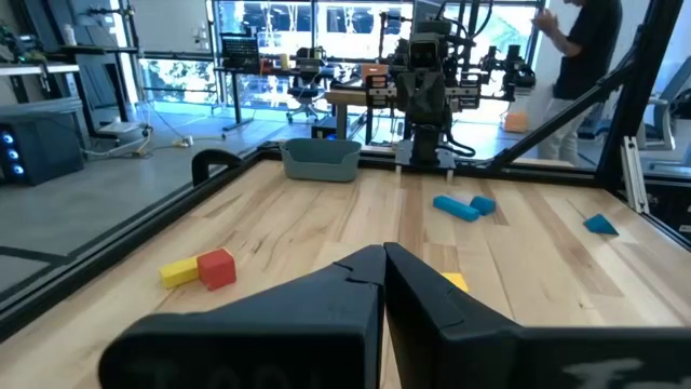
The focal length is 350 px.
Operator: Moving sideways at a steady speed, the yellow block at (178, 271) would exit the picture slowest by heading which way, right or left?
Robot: Right
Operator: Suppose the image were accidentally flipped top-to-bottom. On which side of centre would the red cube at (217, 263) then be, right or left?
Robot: Left
